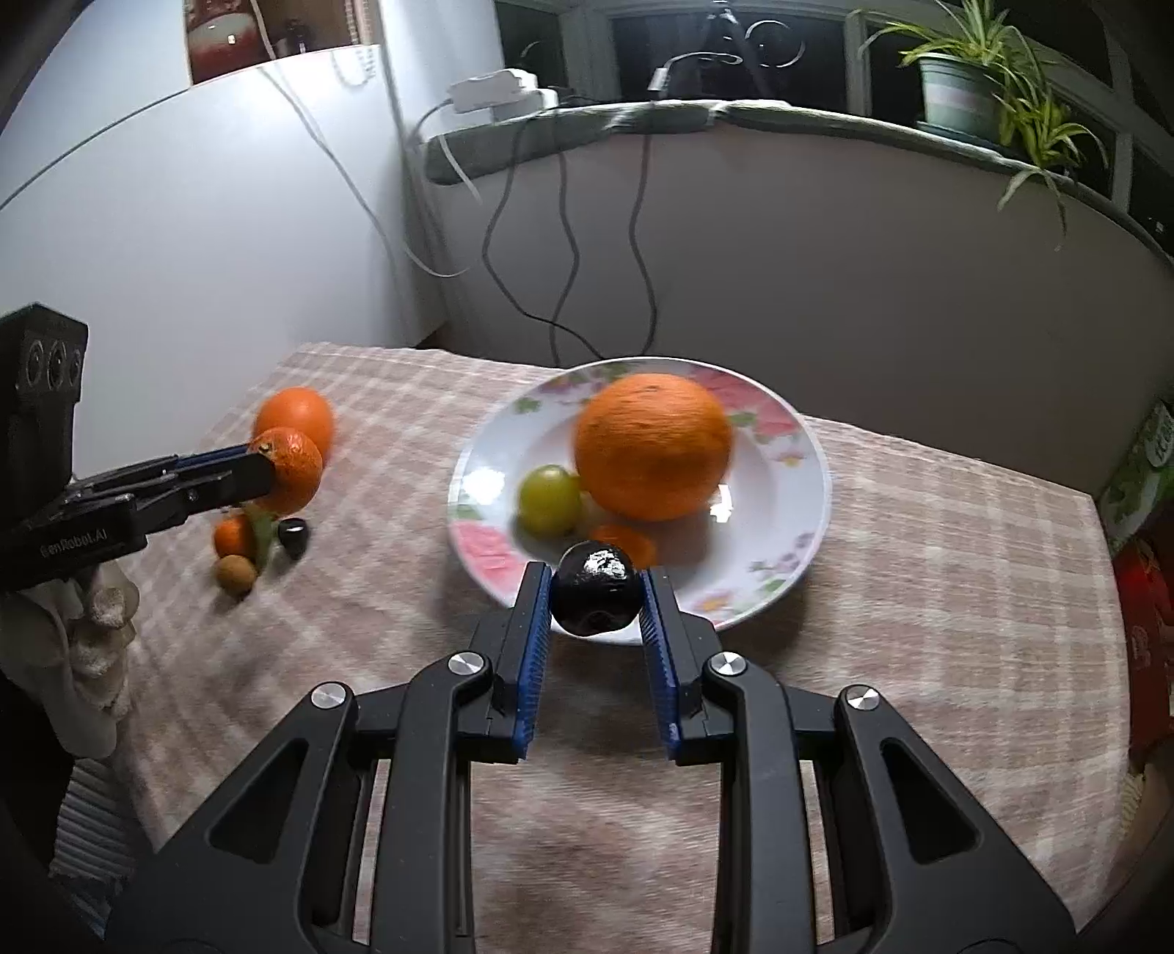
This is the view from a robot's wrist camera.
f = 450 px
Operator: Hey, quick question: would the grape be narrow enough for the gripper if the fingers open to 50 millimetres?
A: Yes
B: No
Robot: A: Yes
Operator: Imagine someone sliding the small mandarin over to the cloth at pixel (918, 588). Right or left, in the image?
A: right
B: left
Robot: A: right
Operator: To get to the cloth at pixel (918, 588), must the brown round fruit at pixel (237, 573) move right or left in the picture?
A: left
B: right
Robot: B: right
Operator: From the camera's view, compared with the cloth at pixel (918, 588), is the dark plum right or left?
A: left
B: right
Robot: A: left
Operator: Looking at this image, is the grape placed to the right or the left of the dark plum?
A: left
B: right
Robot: B: right
